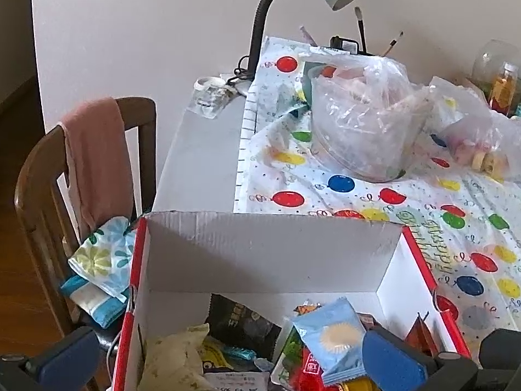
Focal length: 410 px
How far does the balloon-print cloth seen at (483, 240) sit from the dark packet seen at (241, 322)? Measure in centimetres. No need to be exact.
Around 45 centimetres, point to point.

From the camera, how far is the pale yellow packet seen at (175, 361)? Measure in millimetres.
It's 326 millimetres away.

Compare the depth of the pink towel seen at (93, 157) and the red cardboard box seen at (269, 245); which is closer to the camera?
The red cardboard box sits closer.

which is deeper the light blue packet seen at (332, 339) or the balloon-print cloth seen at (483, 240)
The balloon-print cloth, I'd say.

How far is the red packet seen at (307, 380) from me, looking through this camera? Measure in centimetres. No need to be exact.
Its depth is about 34 centimetres.

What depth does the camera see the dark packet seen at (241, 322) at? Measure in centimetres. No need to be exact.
The depth is 39 centimetres.

